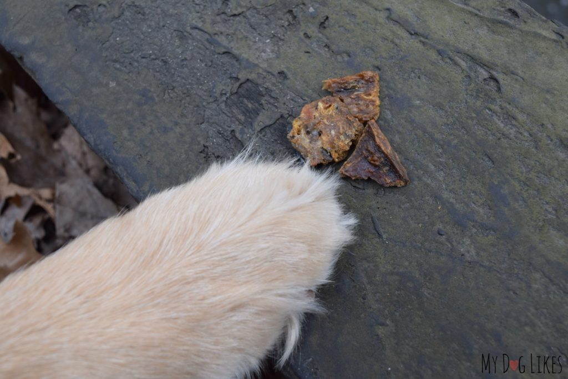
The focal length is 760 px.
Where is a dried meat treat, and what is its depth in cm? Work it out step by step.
Pixel: (325, 131)
Edge pixels: (296, 148), (351, 114)
Size in pixels = √((351 − 296)² + (148 − 114)²) = 65 px
True size ≈ 3.5 cm
Distance = focal length × true size / size in pixels = 760 × 3.5 / 65 = 40.9 cm
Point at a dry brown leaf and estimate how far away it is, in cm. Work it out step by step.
Pixel: (80, 207)
Edge pixels: (55, 222), (101, 194)
Size in pixels = √((101 − 55)² + (222 − 194)²) = 54 px
True size ≈ 3.8 cm
Distance = focal length × true size / size in pixels = 760 × 3.8 / 54 = 53.5 cm
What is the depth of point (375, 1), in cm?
46.1
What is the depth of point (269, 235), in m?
0.367
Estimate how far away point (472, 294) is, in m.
0.382
